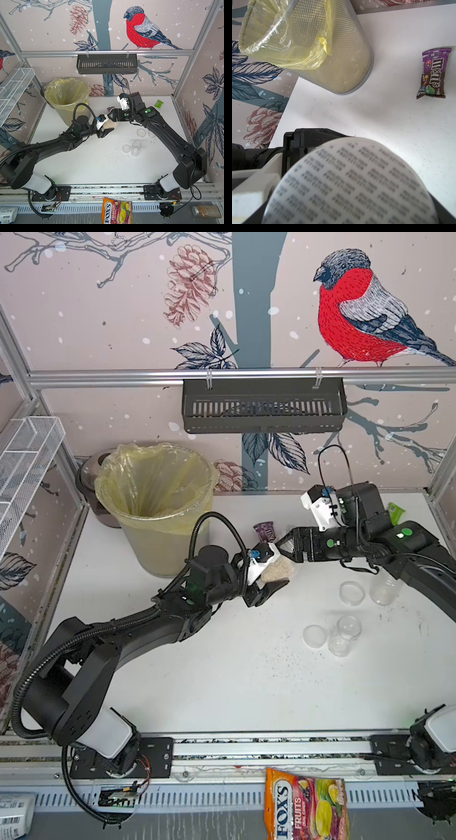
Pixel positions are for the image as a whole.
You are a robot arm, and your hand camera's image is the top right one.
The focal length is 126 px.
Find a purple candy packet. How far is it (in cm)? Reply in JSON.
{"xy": [433, 73], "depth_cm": 29.6}
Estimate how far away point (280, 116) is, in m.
0.713
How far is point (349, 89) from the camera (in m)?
0.425
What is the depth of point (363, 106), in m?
0.405
